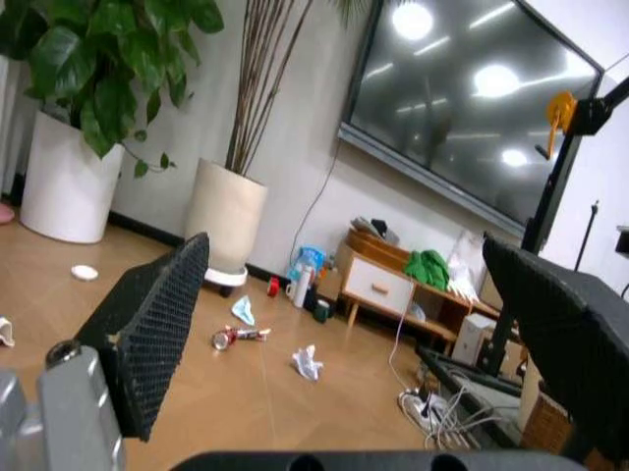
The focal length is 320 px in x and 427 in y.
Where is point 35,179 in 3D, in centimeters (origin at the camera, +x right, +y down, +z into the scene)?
(-125.6, -20.2, 141.3)

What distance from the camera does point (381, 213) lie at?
2379mm

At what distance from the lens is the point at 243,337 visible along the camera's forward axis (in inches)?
54.19

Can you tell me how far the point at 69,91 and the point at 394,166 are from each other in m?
1.822

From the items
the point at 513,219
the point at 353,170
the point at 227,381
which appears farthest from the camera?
the point at 513,219

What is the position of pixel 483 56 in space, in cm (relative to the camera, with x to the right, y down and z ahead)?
(124.7, -99.9, 229.4)

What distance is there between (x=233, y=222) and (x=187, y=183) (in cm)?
60.9

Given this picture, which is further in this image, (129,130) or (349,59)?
(349,59)

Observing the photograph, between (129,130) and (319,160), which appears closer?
(129,130)

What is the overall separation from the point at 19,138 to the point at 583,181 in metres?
3.955

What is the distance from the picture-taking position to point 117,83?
55.56 inches

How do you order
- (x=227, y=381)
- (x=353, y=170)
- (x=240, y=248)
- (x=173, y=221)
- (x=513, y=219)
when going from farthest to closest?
1. (x=513, y=219)
2. (x=353, y=170)
3. (x=173, y=221)
4. (x=240, y=248)
5. (x=227, y=381)

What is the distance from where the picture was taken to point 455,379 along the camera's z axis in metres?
1.546

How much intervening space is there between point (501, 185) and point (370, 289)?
1.300 meters

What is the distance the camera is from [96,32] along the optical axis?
122.0 centimetres

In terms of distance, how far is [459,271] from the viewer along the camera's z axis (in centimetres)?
250.1

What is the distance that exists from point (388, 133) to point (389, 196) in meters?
0.357

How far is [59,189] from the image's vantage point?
1.421 meters

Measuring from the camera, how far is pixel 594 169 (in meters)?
2.684

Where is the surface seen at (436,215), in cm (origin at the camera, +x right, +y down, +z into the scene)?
(97.7, -13.5, 248.6)

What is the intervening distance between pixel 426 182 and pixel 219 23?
5.072 feet

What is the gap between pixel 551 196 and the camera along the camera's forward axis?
1.779m
